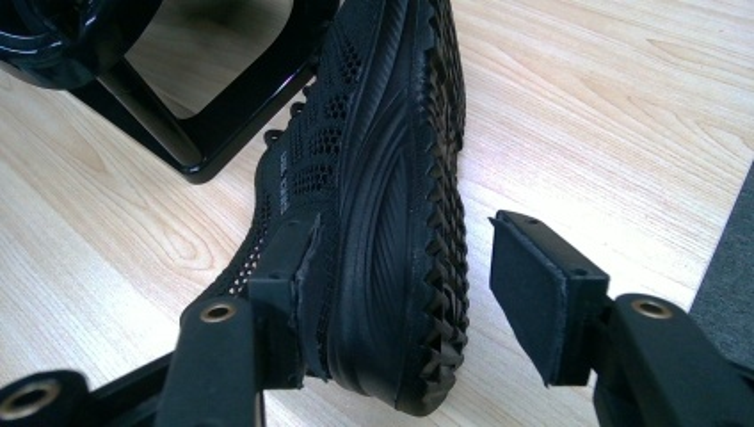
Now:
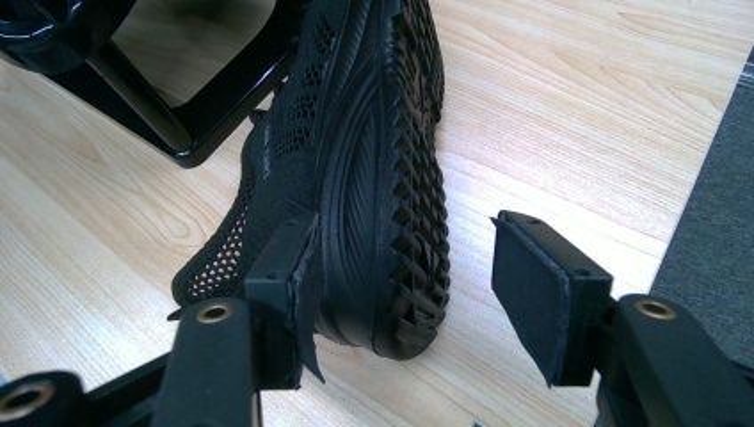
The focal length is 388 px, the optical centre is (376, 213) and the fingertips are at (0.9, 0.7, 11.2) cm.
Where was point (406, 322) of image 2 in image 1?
[432, 384]
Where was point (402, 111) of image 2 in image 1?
[435, 156]
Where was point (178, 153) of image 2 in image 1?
[187, 169]
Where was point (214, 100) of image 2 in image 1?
[226, 113]
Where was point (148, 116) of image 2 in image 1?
[158, 133]
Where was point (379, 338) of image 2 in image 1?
[403, 398]
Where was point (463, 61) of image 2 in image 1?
[484, 83]
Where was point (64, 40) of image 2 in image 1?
[74, 57]
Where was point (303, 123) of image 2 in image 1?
[326, 159]
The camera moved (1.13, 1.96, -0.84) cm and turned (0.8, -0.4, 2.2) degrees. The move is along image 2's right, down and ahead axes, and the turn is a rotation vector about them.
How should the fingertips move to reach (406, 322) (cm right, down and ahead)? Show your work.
Same point in image 1: (432, 384)
Lens distortion: small
With the camera's turn undone = (432, 384) rotated by (-0.8, 0.4, -2.2) degrees = (442, 388)
Parallax in y = 388 - 322 = 66 px
Pixels from centre = 388 - 213 = 175 px
Depth = (focal length * move down - pixels from centre * move ahead) / parallax = (388 * 1.96 - 175 * (-0.84)) / 66 = (760.48 - (-147)) / 66 = 907.48 / 66 = 13.7 cm
Right of the camera = (x - centre x) * depth / focal length = (406 - 376) * 13.7 / 388 = 1.1 cm
Down from the camera = (y - centre y) * depth / focal length = (322 - 213) * 13.7 / 388 = 3.8 cm
Offset = (right, down, depth) - fingertips = (1.1, 3.8, 13.7) - (0.9, 0.7, 11.2) = (0.2, 3.1, 2.5) cm
Between the fingers? no
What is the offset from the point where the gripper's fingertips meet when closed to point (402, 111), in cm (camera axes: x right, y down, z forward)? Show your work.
Same point in image 1: (435, 156)
Lens distortion: small
With the camera's turn undone = (435, 156) rotated by (-0.8, 0.4, -2.2) degrees = (436, 159)
Parallax in y = 159 - 111 = 48 px
Pixels from centre = 159 - 213 = -54 px
Depth = (focal length * move down - pixels from centre * move ahead) / parallax = (388 * 1.96 - (-54) * (-0.84)) / 48 = (760.48 - 45.36) / 48 = 715.12 / 48 = 14.9 cm
Right of the camera = (x - centre x) * depth / focal length = (402 - 376) * 14.9 / 388 = 1.0 cm
Down from the camera = (y - centre y) * depth / focal length = (111 - 213) * 14.9 / 388 = -3.9 cm
Offset = (right, down, depth) - fingertips = (1.0, -3.9, 14.9) - (0.9, 0.7, 11.2) = (0.1, -4.6, 3.7) cm
Between the fingers? no
